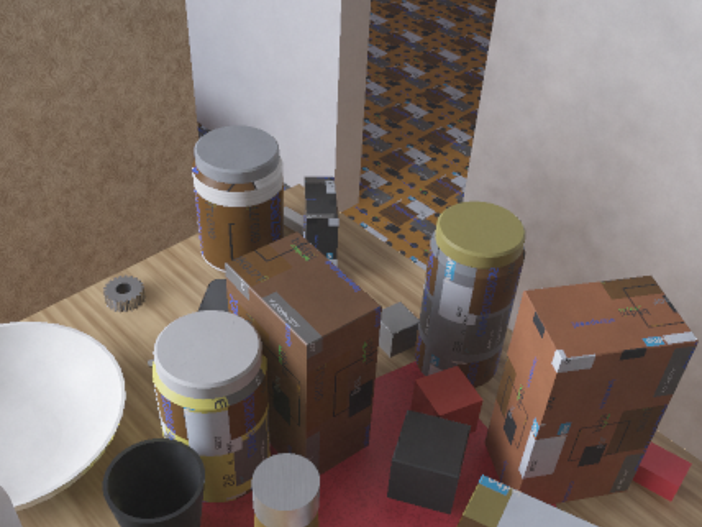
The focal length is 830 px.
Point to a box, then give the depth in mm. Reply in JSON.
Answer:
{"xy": [310, 347], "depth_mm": 532}

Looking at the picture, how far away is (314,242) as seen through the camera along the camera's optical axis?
0.77 meters

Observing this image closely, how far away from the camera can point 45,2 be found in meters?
0.85

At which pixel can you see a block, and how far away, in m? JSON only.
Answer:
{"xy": [397, 329], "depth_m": 0.719}

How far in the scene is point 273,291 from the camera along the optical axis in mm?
565

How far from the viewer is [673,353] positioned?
0.53 metres

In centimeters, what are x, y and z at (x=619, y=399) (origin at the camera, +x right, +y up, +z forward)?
(18.0, -9.1, 55.2)

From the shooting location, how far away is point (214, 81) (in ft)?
7.35

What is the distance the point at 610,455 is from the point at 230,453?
0.27 meters

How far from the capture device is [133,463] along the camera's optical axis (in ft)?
1.85

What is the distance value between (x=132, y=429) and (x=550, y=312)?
346mm

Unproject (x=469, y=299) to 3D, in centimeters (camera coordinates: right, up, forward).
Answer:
(9.1, -2.8, 63.4)

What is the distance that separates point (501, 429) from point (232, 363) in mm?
218

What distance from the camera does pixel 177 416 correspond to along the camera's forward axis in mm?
548

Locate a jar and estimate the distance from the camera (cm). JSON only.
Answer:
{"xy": [469, 289], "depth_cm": 62.8}

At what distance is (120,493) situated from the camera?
1.831ft

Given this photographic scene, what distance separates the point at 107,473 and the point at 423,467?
21.8cm
